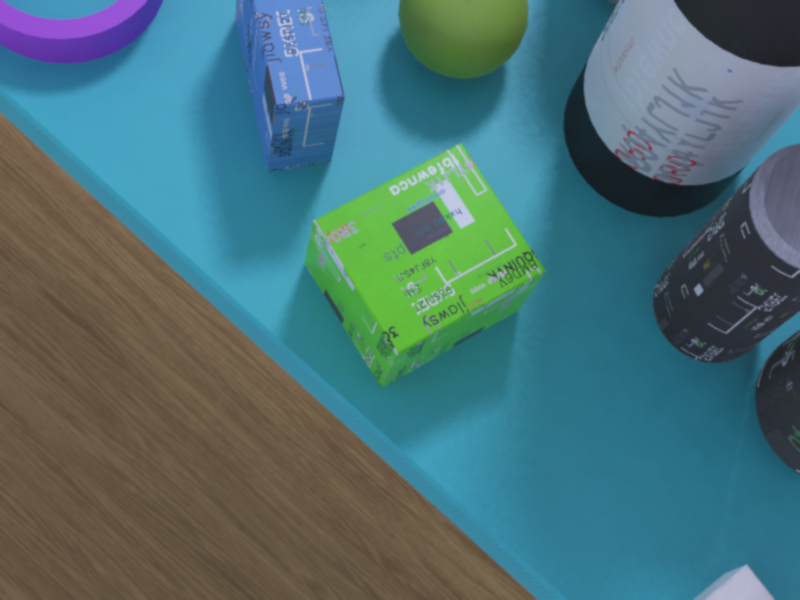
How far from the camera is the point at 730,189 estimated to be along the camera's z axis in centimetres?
70.4

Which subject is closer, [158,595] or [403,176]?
[403,176]

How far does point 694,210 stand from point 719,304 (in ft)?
0.314

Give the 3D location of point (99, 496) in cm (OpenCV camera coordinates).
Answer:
(-30.6, 20.0, 150.7)

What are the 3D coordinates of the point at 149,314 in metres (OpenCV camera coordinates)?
(-0.266, 0.015, 1.573)

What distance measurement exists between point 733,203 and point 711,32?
7.2 cm

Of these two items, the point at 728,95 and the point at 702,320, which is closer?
the point at 728,95

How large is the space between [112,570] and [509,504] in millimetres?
926

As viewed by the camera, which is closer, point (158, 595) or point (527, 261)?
point (527, 261)

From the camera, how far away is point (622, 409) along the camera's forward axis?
66.3cm

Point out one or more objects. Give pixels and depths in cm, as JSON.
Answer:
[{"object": "box", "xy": [291, 79], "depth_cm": 61.5}]

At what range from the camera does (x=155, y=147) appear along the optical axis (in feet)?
2.208

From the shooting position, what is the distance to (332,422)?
156.2 cm

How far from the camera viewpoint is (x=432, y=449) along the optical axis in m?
0.646

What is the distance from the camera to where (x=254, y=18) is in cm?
62.8

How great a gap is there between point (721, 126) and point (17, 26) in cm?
31.0

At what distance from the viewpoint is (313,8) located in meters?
0.627

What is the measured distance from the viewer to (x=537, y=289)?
67.6 cm
